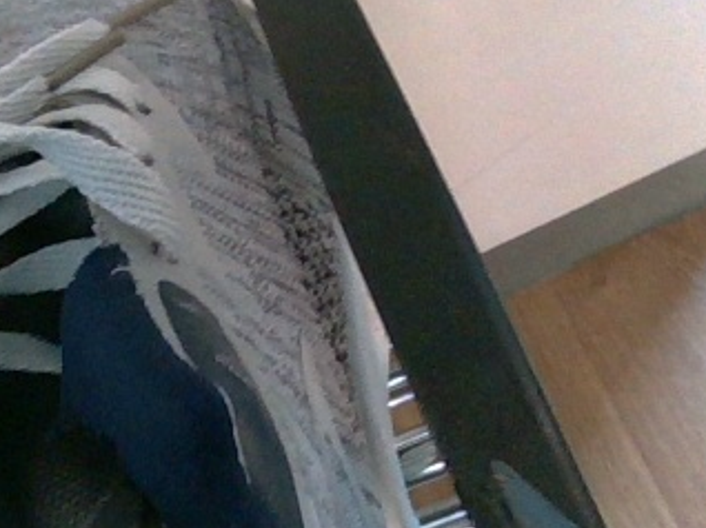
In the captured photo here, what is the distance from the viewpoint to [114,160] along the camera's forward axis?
10.1cm

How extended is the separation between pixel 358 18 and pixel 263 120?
2.5 cm

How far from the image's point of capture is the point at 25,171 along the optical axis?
4.20 inches

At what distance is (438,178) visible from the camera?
0.148m

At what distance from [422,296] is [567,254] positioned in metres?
0.564

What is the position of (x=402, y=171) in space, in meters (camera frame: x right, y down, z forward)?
(0.008, -0.015, 0.148)

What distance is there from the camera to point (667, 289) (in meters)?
0.698

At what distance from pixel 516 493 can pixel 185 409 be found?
1.37 inches

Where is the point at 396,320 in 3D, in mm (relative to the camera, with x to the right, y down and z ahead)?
(7, 9, 141)

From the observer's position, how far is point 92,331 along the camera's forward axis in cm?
9.3

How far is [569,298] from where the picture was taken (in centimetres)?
71.2

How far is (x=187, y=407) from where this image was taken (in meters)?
0.090

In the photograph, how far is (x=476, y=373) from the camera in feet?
0.447

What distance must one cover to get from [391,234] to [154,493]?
0.069 m

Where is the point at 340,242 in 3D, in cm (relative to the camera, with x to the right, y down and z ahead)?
(-0.2, -0.4, 15.7)

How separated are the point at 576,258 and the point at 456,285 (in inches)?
23.11

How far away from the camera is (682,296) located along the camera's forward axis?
2.277 feet
